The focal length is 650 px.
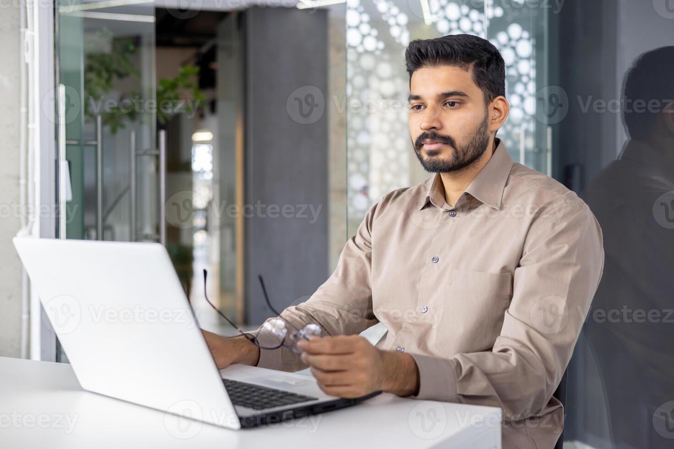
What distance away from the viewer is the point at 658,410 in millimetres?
1859

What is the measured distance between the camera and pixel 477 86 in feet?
5.06

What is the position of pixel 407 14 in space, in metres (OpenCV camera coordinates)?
(0.28, -0.84, 2.58)

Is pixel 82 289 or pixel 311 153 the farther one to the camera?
pixel 311 153

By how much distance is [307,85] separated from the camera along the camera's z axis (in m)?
5.83

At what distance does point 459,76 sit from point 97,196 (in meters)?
2.08

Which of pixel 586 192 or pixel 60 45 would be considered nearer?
pixel 586 192

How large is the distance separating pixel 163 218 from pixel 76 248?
2143 mm

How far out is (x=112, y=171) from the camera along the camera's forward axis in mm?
3180

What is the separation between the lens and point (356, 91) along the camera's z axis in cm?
268

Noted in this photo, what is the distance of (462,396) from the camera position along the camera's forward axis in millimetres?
1081

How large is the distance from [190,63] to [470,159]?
6.74 m

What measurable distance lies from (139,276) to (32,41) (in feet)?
8.05

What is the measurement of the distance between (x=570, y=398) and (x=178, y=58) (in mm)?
6605

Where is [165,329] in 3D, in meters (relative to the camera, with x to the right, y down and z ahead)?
(-0.22, 0.13, 0.82)

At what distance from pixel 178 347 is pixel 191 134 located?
6638 millimetres

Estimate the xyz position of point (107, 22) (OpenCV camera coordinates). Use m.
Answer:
(-1.14, -1.00, 3.19)

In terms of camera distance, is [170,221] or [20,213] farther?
[170,221]

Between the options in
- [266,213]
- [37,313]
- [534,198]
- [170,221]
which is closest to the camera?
[534,198]

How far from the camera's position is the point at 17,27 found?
2.84 metres

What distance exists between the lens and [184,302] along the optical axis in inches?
30.7

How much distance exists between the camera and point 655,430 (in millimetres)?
1868

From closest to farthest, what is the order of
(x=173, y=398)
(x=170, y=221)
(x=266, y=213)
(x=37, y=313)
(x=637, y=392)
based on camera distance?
(x=173, y=398) < (x=637, y=392) < (x=37, y=313) < (x=266, y=213) < (x=170, y=221)
